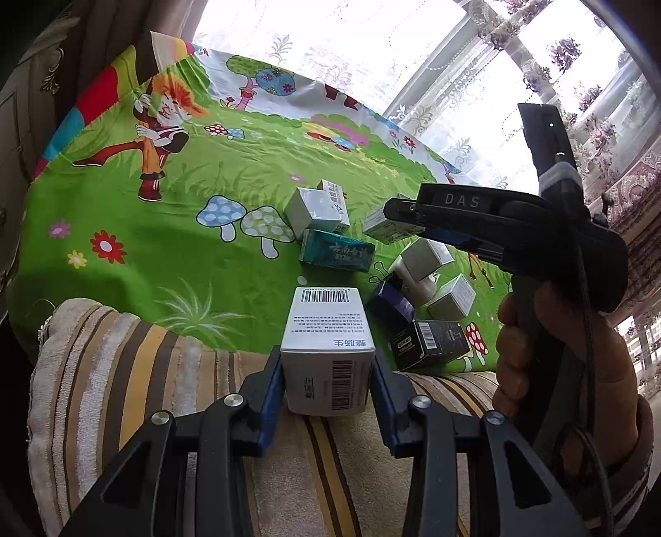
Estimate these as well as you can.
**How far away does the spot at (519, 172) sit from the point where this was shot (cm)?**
69.1 cm

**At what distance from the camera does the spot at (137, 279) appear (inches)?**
6.1 in

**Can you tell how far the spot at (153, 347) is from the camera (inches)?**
4.2 in

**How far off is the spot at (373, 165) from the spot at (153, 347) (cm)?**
49.1 cm

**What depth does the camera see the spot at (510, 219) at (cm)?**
9.1 cm

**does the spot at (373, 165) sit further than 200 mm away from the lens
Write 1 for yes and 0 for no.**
1

